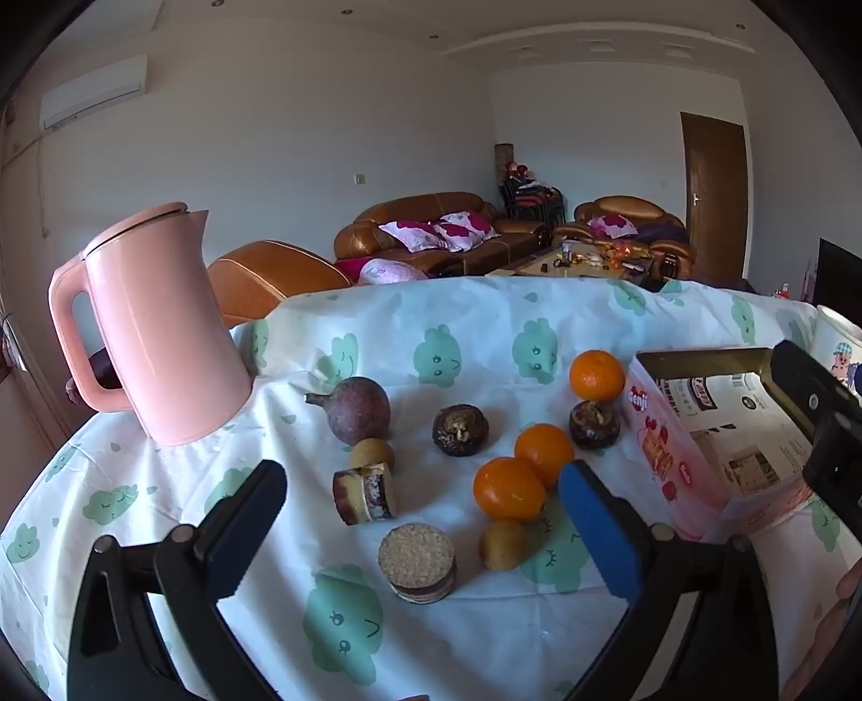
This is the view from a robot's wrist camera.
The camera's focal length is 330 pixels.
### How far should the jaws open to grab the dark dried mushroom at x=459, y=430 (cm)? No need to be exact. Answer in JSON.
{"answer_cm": 4}

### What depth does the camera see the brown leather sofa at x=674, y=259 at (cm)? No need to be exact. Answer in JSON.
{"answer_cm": 233}

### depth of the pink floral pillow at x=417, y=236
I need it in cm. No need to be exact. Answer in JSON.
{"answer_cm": 227}

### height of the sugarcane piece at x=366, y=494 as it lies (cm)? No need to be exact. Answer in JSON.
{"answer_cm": 3}

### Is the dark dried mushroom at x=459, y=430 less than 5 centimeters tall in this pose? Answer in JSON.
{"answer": true}

